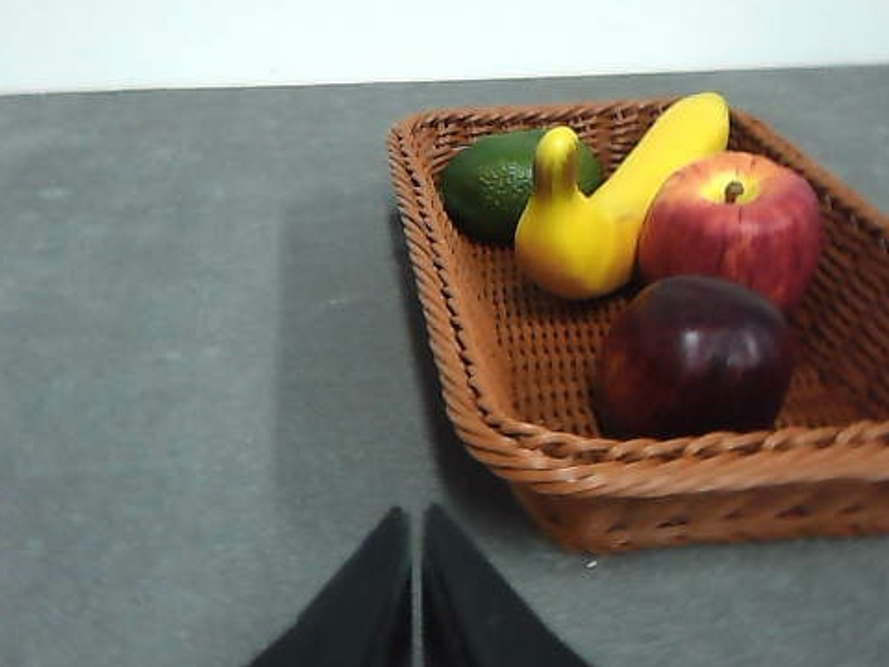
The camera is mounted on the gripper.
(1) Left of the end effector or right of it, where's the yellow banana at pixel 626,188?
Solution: Right.
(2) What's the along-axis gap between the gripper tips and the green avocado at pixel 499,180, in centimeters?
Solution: 30.5 centimeters.
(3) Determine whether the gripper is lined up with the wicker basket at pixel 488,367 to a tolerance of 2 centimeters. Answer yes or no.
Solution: No.
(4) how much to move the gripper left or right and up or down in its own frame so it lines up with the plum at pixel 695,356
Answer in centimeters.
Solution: Right: 8.7 centimeters; down: 3.1 centimeters.
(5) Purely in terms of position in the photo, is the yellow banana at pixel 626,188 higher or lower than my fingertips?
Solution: Higher.
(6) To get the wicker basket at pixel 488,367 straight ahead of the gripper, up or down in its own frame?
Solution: Down.
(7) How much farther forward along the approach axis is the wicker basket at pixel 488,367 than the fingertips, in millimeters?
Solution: 144 millimeters.
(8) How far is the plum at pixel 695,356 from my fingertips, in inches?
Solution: 6.7 inches.
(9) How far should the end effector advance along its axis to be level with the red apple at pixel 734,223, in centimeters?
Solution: 21.0 centimeters.
